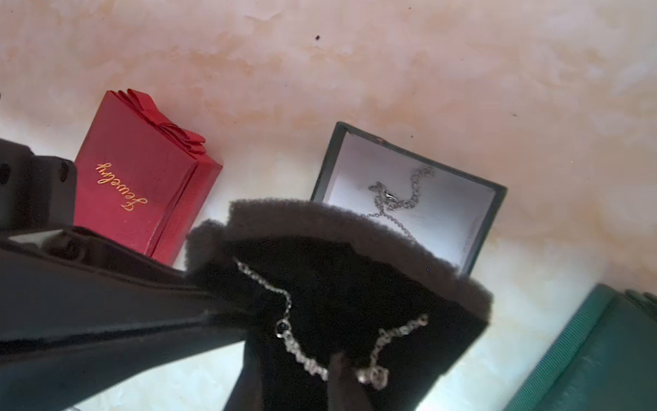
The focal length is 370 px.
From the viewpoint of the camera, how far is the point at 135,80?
0.252 meters

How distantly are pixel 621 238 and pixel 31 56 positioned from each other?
0.418 meters

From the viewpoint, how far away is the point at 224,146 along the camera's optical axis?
0.234 metres

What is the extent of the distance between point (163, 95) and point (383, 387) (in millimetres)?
229

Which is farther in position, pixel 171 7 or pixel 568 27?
pixel 171 7

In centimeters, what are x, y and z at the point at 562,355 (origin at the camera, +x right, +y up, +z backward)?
(10.1, -6.0, -18.1)

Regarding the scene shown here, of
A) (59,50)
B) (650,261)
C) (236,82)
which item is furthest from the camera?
(59,50)

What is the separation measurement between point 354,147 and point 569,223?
10.8 cm

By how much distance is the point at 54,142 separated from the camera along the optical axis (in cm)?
27.4

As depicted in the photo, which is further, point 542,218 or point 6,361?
point 542,218

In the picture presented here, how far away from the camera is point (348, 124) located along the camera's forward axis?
21.2 cm

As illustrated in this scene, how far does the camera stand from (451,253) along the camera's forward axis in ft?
0.662

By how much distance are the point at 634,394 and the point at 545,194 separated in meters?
0.080

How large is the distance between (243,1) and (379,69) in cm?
10.2

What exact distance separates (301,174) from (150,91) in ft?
0.425

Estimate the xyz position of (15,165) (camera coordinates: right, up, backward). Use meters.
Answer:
(-0.094, 0.011, -0.101)

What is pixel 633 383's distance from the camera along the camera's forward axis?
0.167m

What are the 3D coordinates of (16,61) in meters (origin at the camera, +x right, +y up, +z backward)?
(-0.273, 0.117, -0.285)

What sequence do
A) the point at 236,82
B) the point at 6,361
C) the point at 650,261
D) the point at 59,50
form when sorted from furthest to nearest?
the point at 59,50 > the point at 236,82 > the point at 650,261 > the point at 6,361

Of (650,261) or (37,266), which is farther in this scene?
(650,261)

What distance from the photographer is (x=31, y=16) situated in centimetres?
28.0

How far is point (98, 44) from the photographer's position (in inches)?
10.26

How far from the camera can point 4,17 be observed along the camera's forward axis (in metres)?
0.289
